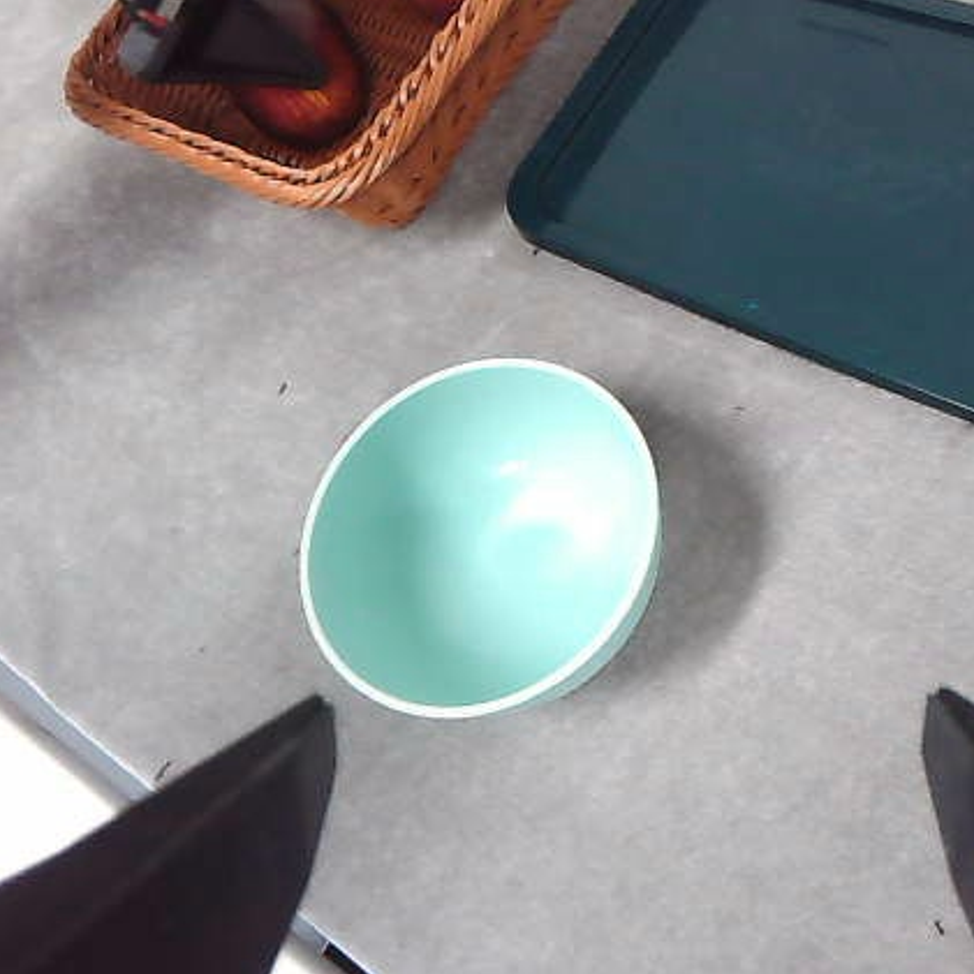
Operator: The wicker basket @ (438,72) is the target. How far do I shift sideways and vertically to align?
Robot: Left 7.4cm and up 7.1cm.
Operator: Estimate the distance from the fingertips to the green bowl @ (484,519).
Robot: About 26.7cm.
Operator: Estimate depth: the wicker basket.
Robot: About 40.4cm.
